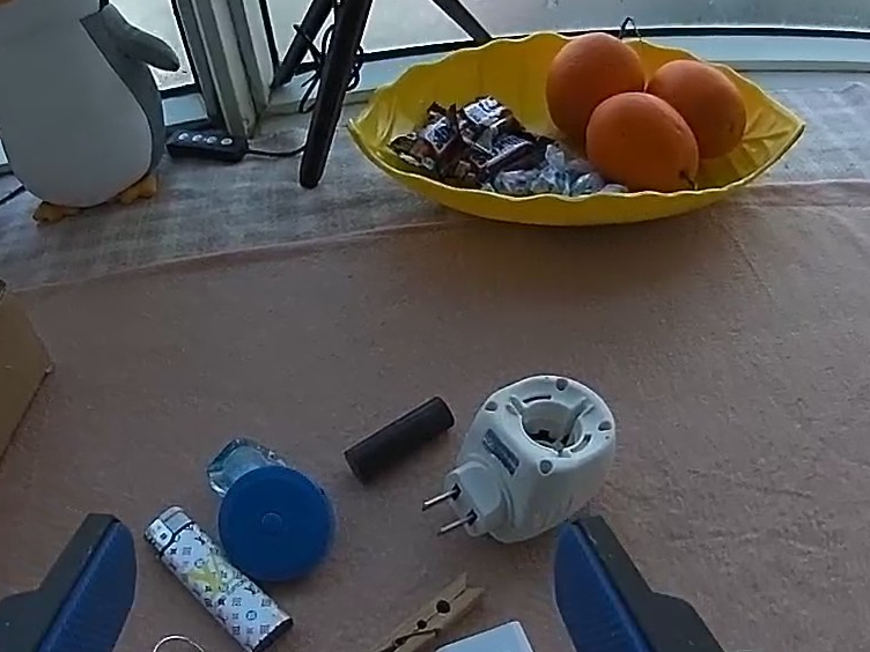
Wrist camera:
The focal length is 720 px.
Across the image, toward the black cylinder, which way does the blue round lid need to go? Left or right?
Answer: right
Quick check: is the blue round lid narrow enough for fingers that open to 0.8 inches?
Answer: Nope.
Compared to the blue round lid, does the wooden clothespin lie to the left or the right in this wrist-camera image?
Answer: right
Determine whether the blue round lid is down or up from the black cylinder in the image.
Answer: down
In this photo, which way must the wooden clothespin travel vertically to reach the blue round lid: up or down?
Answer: up
